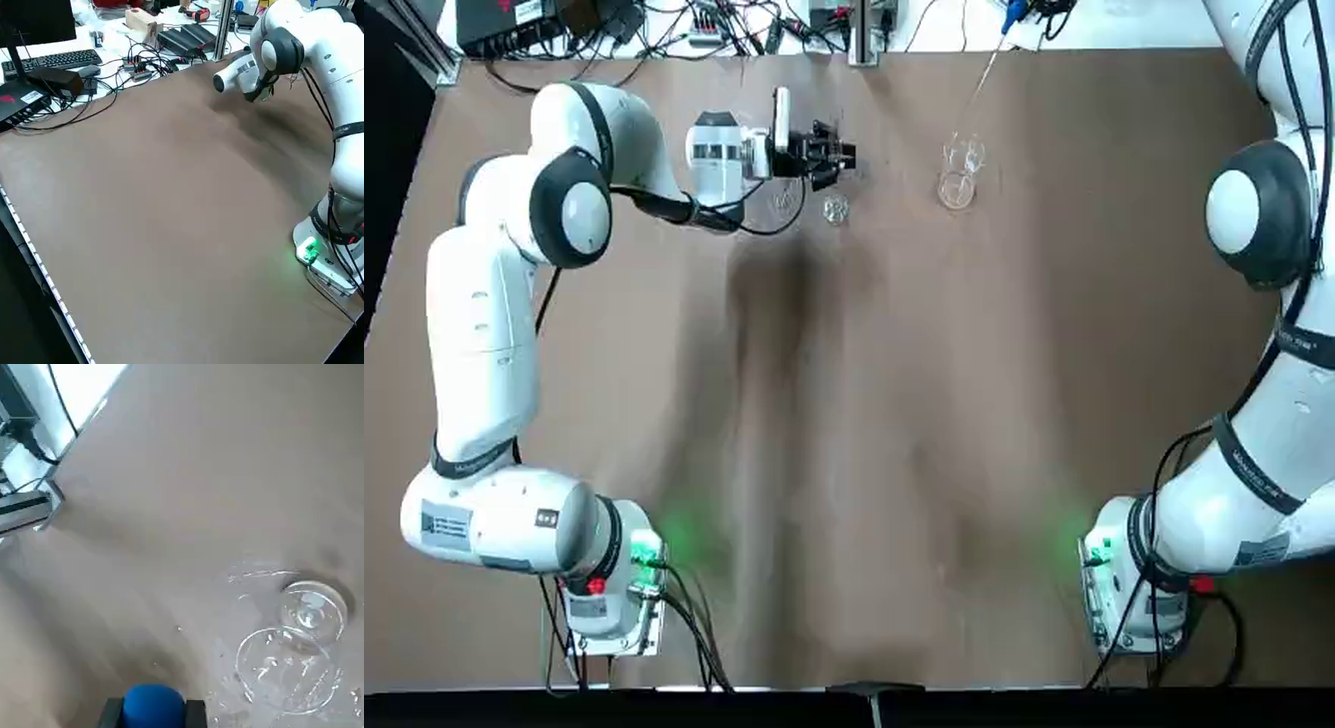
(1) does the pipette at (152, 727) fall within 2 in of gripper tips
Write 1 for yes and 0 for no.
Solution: 1
